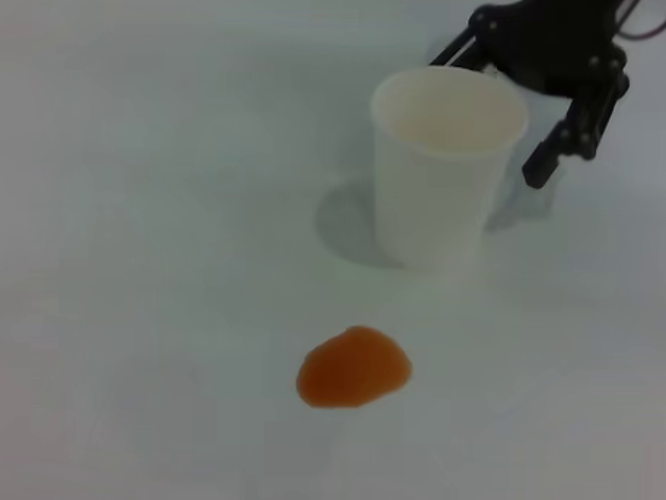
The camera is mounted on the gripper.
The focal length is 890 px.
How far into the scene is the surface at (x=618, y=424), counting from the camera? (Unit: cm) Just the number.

39.2

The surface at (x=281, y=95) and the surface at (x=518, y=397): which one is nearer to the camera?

surface at (x=518, y=397)

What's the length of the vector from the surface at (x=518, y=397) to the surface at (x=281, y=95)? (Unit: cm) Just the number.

25.7

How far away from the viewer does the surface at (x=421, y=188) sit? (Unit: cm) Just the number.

41.6

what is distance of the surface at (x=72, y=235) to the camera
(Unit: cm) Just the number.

45.2

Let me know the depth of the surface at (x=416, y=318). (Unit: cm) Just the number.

42.9

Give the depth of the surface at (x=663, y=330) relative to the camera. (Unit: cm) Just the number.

43.6

